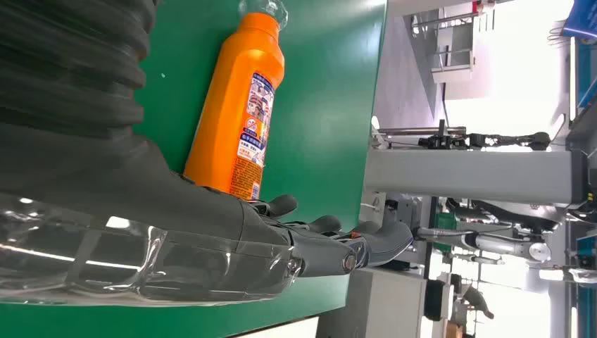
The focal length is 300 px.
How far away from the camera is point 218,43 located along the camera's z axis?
1.206 ft

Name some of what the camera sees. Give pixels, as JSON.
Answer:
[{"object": "bottle", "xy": [240, 113]}]
